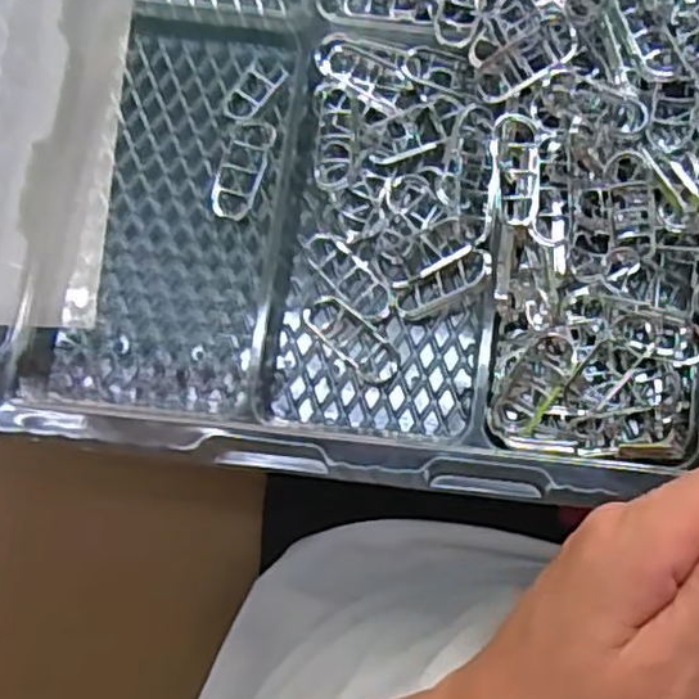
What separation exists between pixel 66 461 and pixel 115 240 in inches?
7.46

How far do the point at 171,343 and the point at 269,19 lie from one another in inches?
6.90

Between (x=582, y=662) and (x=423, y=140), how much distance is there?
26.5 cm

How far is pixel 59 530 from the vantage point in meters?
0.56

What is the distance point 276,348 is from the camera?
0.40 m

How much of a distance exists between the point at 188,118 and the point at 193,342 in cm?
11.6

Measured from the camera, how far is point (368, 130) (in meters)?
0.40

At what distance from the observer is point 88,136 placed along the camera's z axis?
425 mm

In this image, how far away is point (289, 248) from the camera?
401 millimetres

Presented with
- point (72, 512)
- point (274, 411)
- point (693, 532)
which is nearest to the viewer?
point (693, 532)

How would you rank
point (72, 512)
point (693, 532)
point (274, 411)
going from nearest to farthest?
point (693, 532), point (274, 411), point (72, 512)

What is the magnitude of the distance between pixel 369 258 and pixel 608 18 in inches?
6.44

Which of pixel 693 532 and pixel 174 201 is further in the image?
pixel 174 201

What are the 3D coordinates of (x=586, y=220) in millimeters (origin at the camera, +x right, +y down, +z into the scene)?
(115, -63, 366)

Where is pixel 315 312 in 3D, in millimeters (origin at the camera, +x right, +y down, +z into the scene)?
(-13, -19, 398)

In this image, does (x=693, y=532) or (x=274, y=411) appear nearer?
(x=693, y=532)

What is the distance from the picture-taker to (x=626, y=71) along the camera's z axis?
35.9 cm

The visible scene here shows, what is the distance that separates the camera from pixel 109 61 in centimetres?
43.2

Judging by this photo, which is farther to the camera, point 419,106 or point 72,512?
point 72,512

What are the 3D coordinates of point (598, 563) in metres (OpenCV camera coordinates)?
(0.072, 0.060, 0.220)

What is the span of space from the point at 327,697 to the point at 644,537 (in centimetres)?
22.9

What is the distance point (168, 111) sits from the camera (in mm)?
428

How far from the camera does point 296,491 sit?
574 millimetres
